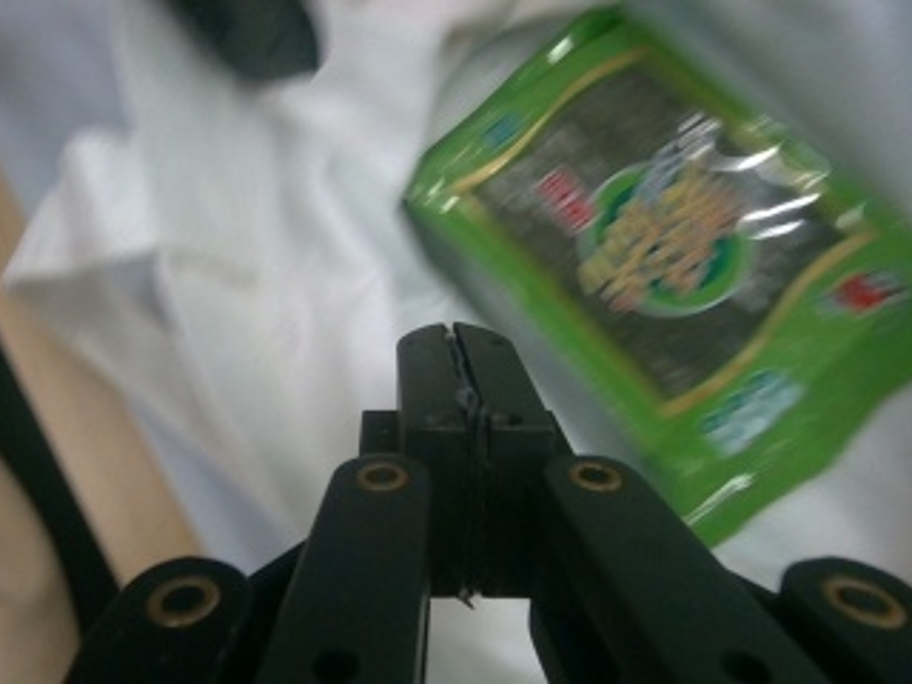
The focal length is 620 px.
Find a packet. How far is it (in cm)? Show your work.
Location: (639, 223)
Edge pixels: (514, 77), (854, 429)
Apparent size = sqrt((854 - 514)^2 + (429 - 77)^2) = 489 px
Actual size ≈ 14.8 cm
Distance = focal length * actual size / apparent size = 620 * 14.8 / 489 = 18.8 cm
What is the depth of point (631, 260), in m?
0.184
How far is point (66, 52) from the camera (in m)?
0.244
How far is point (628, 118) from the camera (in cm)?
19.7
